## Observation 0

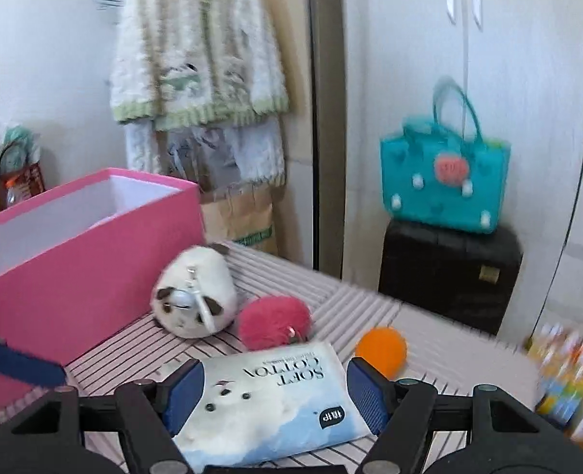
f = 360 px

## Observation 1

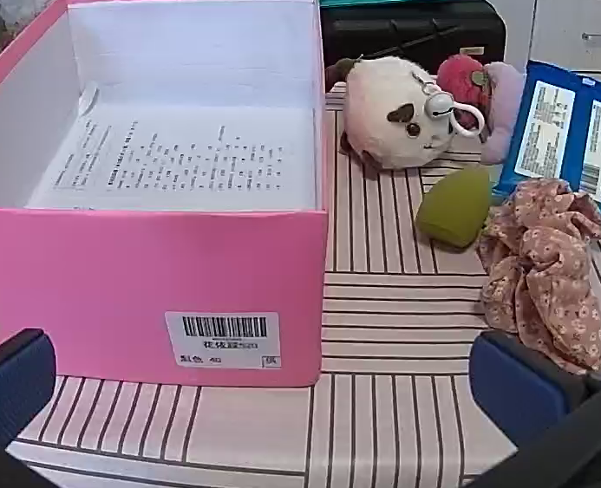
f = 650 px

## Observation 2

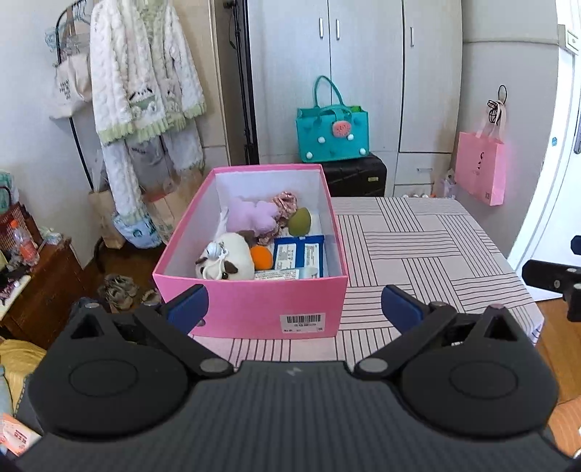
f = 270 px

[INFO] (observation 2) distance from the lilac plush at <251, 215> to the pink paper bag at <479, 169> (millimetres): 984
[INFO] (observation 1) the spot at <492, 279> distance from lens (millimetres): 323
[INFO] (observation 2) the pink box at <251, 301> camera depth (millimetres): 255
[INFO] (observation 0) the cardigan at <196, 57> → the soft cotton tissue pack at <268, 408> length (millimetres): 965
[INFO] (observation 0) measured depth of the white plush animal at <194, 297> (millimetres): 260
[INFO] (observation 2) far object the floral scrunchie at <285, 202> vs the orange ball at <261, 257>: floral scrunchie
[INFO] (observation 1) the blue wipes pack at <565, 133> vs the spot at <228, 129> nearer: blue wipes pack at <565, 133>
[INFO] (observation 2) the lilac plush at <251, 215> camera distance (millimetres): 425
